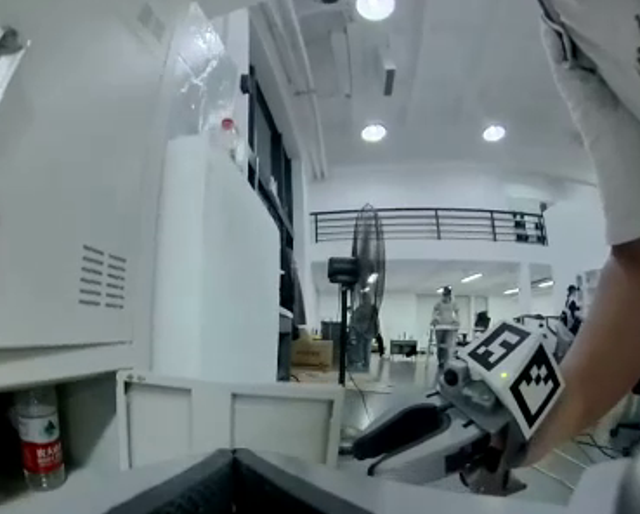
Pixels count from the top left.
the spot at x=413, y=278 depth from viewpoint: 23.5 ft
d(the spot at x=434, y=268, the spot at x=87, y=112): 23.4 ft
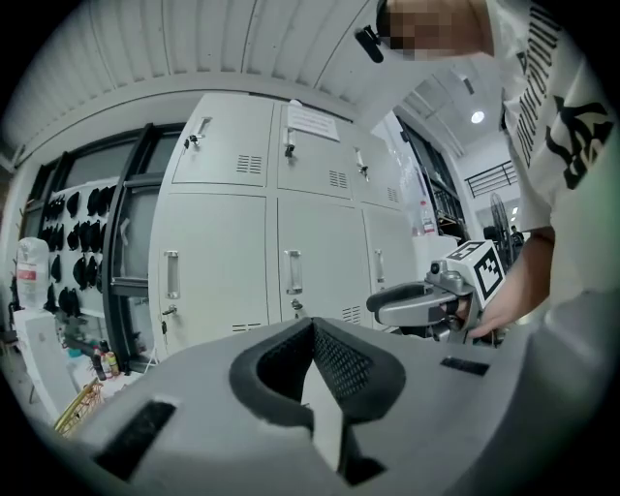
the spot at x=386, y=321 depth from viewpoint: 0.5 ft
d(the handle at pixel x=292, y=271, the spot at x=179, y=299): 0.9 ft
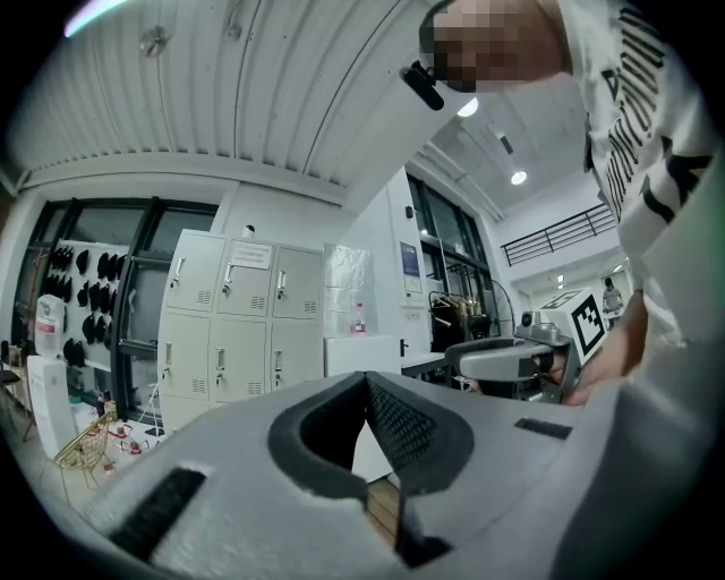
the lockers at pixel x=232, y=327 depth from viewpoint: 2.4 ft
d(the lockers at pixel x=232, y=327, the spot at x=496, y=309): 18.5 ft
